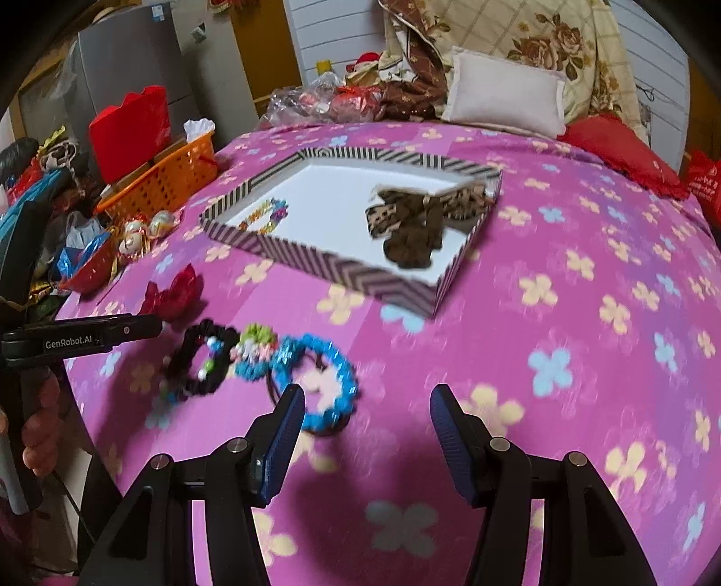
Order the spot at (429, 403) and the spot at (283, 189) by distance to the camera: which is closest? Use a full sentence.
Of the spot at (429, 403) and the spot at (283, 189), the camera is closer to the spot at (429, 403).
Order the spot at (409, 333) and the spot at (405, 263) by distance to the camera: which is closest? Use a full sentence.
Of the spot at (409, 333) and the spot at (405, 263), the camera is closer to the spot at (409, 333).
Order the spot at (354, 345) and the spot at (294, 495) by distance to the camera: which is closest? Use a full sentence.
Of the spot at (354, 345) and the spot at (294, 495), the camera is closer to the spot at (294, 495).
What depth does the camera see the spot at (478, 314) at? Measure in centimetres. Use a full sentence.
From the lens, the spot at (478, 314) is about 19.4 centimetres away.
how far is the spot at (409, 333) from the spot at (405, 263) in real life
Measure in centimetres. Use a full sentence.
The spot at (409, 333) lies at a distance from the spot at (405, 263) of about 6.5 centimetres.
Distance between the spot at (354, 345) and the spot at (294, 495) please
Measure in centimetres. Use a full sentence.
The straight-line distance between the spot at (354, 345) and the spot at (294, 495) is 10.8 centimetres.
